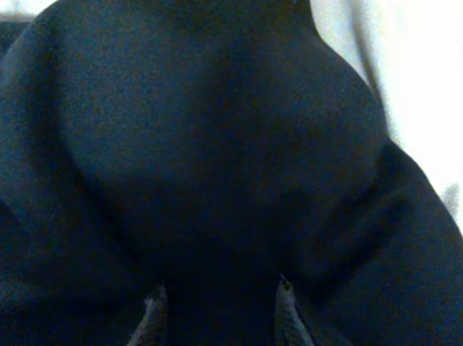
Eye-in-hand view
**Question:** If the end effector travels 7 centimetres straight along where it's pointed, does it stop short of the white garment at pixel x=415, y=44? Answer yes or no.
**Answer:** yes

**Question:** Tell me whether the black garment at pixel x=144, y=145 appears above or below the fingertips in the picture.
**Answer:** above

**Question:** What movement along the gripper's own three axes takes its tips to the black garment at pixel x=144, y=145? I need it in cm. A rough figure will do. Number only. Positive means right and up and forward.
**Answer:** [-3, 4, 3]

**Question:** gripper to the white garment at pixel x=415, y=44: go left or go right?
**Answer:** right

